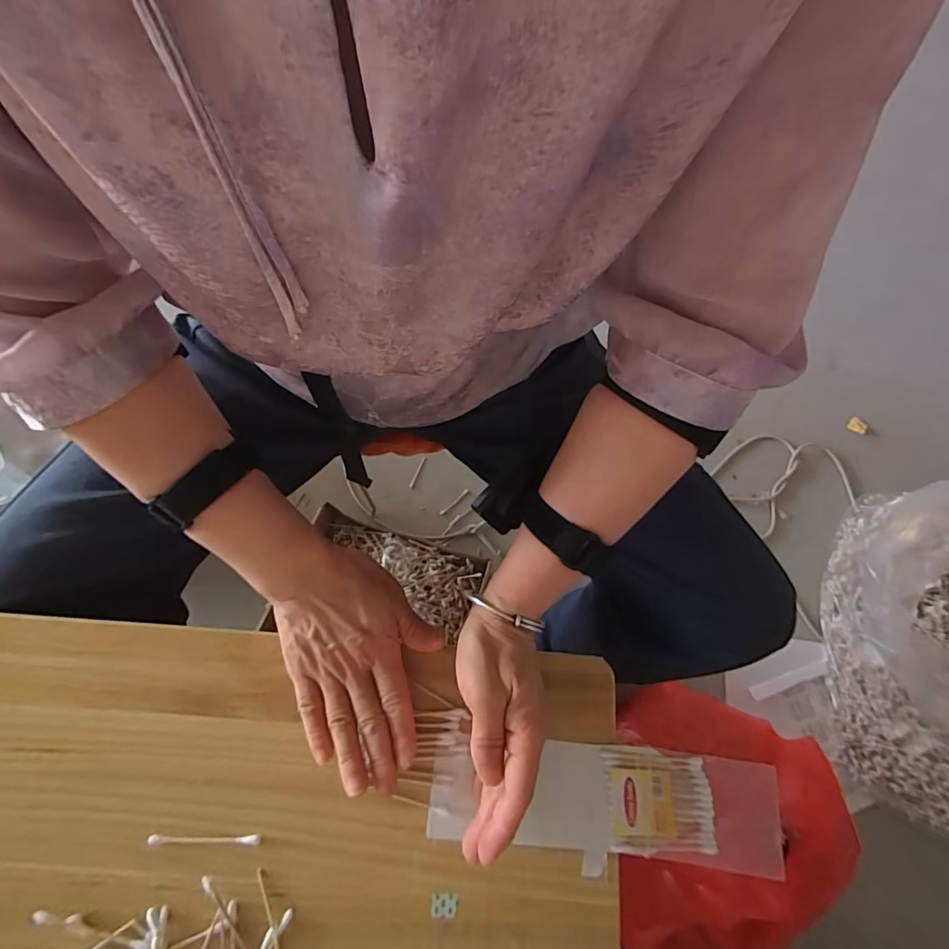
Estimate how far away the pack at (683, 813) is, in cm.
33.9
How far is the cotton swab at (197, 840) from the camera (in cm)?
32.1
